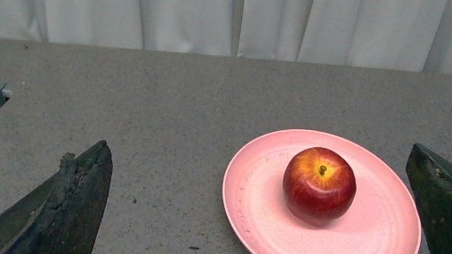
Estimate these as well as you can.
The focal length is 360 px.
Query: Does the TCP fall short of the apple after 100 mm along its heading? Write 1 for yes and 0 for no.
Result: 1
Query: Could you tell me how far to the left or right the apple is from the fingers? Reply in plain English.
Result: The lateral offset of the apple from the gripper fingertips is 92 mm right.
